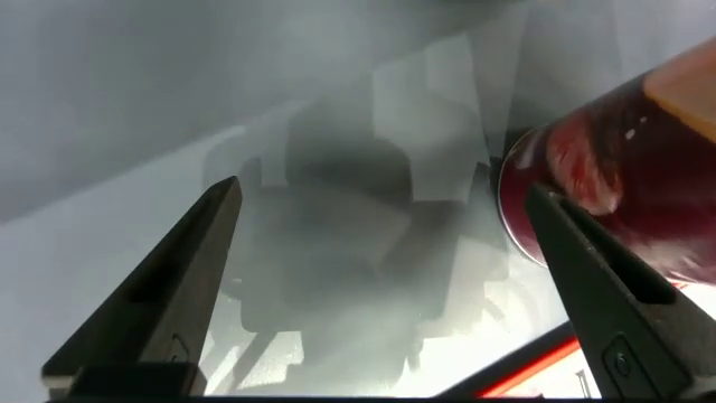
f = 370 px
1. How far is pixel (470, 194) from where the picture was taken?
About 6.1 inches
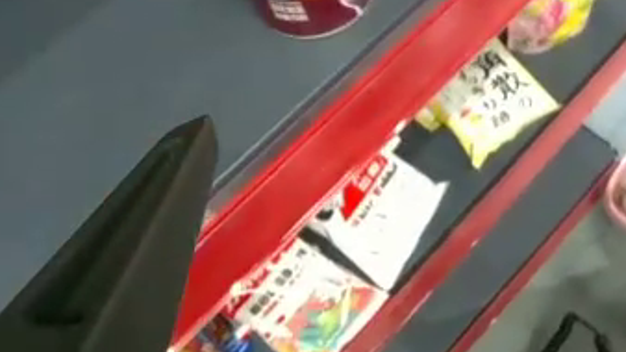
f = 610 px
2. How far is pixel (408, 73) from where the picture was taken?
About 12.3 inches
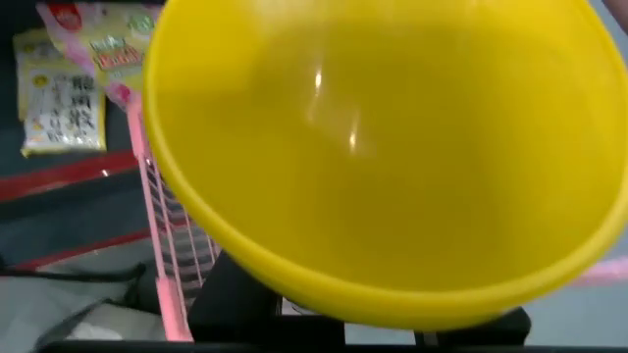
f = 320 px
3. How far is pixel (21, 265) from where the picture was taken?
About 35.0 inches
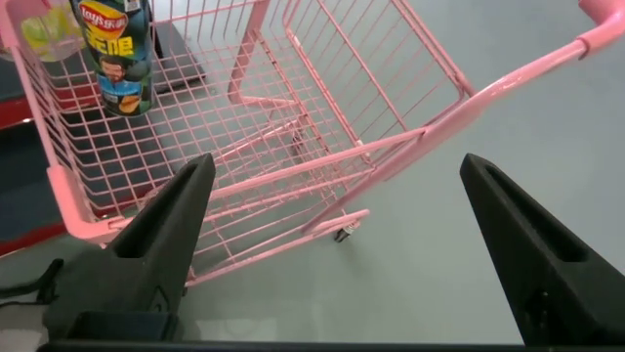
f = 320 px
4. How far is pixel (106, 318) from where the picture was taken?
About 2.5 inches
